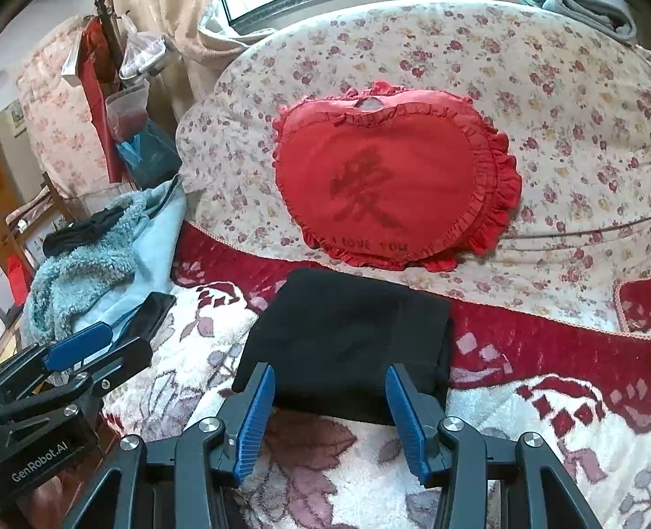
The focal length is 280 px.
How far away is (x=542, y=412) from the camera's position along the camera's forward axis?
0.601 ft

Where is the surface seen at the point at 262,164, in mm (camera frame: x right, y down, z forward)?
(-153, -247, 645)

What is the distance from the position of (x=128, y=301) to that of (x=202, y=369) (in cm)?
27.2

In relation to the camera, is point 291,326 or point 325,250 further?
point 325,250

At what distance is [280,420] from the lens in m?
0.249

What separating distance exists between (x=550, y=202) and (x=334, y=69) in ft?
1.644

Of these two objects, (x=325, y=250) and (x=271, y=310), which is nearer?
(x=271, y=310)

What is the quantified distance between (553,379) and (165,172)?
128.5cm

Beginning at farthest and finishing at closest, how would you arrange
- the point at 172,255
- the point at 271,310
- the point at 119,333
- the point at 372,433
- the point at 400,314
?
1. the point at 172,255
2. the point at 119,333
3. the point at 271,310
4. the point at 400,314
5. the point at 372,433

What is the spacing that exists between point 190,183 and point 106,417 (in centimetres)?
71.8

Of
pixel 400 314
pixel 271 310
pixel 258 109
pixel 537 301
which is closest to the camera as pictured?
pixel 400 314

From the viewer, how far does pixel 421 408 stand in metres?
0.082

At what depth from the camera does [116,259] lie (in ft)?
1.424

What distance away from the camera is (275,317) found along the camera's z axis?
11.33 inches

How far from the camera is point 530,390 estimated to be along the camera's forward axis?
20.8cm

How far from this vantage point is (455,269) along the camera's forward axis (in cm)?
45.0

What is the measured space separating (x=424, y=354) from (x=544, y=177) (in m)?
0.408

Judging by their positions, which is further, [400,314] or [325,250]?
[325,250]

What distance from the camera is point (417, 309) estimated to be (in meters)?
0.264

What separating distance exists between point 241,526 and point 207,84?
4.357ft

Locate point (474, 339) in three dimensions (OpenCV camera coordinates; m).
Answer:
(0.170, 0.081, 0.279)

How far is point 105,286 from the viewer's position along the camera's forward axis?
0.424 metres

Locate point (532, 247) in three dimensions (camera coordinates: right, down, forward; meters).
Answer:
(0.361, -0.042, 0.392)
